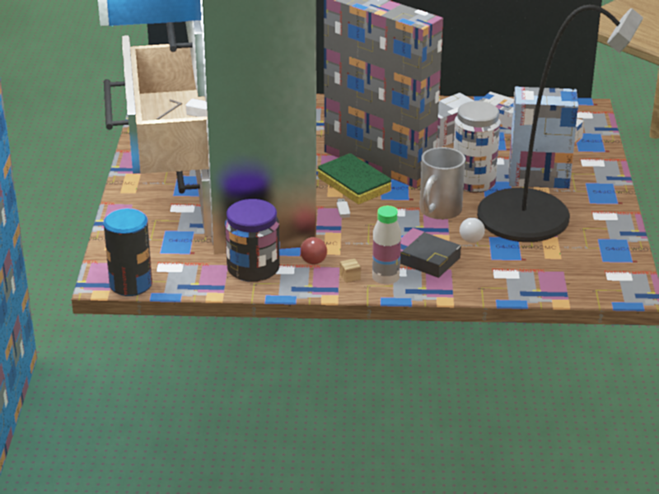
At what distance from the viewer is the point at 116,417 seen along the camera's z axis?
305.3cm

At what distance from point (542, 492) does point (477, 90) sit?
2.772 ft

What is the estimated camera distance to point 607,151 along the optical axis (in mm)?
2653

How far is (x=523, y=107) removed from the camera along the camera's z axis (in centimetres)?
246.6

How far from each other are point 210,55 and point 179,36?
91.7 cm

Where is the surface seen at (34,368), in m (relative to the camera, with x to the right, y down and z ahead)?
(-0.630, 0.259, 3.188)

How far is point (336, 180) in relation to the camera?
252.5 cm

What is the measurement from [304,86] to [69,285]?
137.6 cm

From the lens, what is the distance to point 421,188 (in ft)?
8.076

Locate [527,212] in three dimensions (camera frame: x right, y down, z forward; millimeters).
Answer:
(324, -56, 2447)

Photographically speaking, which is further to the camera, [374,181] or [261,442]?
[261,442]

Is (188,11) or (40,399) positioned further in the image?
(40,399)

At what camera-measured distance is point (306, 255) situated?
7.636 feet

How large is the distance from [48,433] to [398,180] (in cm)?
95.4

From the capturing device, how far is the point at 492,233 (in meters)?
2.423

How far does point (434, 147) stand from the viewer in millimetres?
2542
